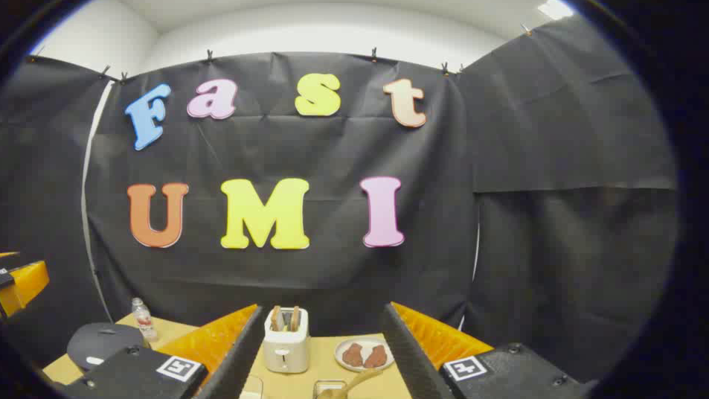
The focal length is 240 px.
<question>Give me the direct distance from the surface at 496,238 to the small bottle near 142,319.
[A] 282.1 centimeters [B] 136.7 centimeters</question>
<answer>B</answer>
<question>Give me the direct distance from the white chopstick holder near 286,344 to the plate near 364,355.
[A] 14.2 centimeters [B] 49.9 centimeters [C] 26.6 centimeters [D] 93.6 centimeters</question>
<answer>C</answer>
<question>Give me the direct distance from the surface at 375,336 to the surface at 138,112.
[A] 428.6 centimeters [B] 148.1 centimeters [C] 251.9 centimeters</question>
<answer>B</answer>
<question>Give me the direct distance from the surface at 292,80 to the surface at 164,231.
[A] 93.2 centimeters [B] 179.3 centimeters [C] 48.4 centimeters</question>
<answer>A</answer>
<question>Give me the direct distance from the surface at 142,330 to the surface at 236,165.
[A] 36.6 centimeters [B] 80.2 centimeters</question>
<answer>B</answer>
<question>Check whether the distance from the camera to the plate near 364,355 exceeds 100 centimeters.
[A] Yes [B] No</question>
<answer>B</answer>
